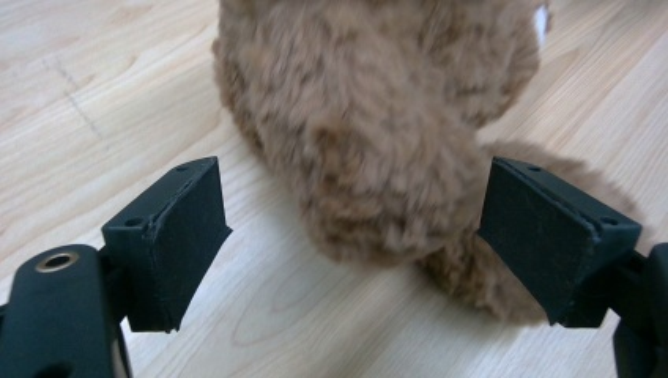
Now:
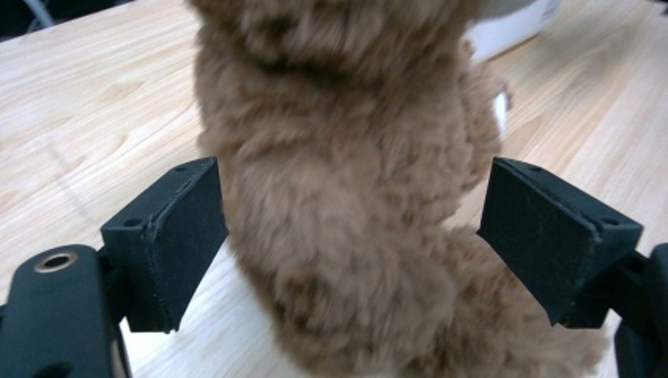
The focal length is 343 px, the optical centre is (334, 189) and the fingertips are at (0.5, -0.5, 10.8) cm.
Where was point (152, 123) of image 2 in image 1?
[163, 45]
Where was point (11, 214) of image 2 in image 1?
[20, 128]
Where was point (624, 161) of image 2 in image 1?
[666, 96]
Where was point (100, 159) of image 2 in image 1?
[109, 78]
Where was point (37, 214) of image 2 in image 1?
[46, 129]
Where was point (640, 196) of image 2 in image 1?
out of view
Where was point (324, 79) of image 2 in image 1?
out of view
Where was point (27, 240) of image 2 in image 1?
[37, 152]
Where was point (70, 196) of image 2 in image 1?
[80, 112]
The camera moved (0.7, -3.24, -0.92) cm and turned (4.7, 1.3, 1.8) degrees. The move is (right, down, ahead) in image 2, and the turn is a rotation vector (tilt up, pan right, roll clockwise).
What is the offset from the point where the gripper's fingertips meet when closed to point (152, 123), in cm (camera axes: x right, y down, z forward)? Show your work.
In image 1: (163, 45)
Lens distortion: small
Corrected for the turn = (163, 45) rotated by (-4.7, -1.3, -1.8) degrees = (155, 81)
Disparity in y = 81 - 123 = -42 px
Pixels from centre = 81 - 189 = -108 px
Depth = (focal length * move down - pixels from centre * move ahead) / disparity = (343 * (-3.24) - (-108) * (-0.92)) / (-42) = (-1111.32 - 99.36) / (-42) = -1210.68 / (-42) = 28.8 cm
Right of the camera = (x - centre x) * depth / focal length = (152 - 334) * 28.8 / 343 = -15.3 cm
Down from the camera = (y - centre y) * depth / focal length = (123 - 189) * 28.8 / 343 = -5.5 cm
From the fingertips = (right, down, depth) - fingertips = (-15.3, -5.5, 28.8) - (0.5, -0.5, 10.8) = (-15.8, -5.0, 18.0) cm
If I closed now, would that point be between the fingertips? no
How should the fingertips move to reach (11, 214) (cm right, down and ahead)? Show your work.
In image 1: (20, 128)
Lens distortion: small
Corrected for the turn = (20, 128) rotated by (-4.7, -1.3, -1.8) degrees = (7, 166)
Disparity in y = 166 - 214 = -48 px
Pixels from centre = 166 - 189 = -23 px
Depth = (focal length * move down - pixels from centre * move ahead) / disparity = (343 * (-3.24) - (-23) * (-0.92)) / (-48) = (-1111.32 - 21.16) / (-48) = -1132.48 / (-48) = 23.6 cm
Right of the camera: about -22.4 cm
Down from the camera: about 1.8 cm
From the fingertips = (right, down, depth) - fingertips = (-22.4, 1.8, 23.6) - (0.5, -0.5, 10.8) = (-22.9, 2.3, 12.8) cm
If I closed now, would that point be between the fingertips? no
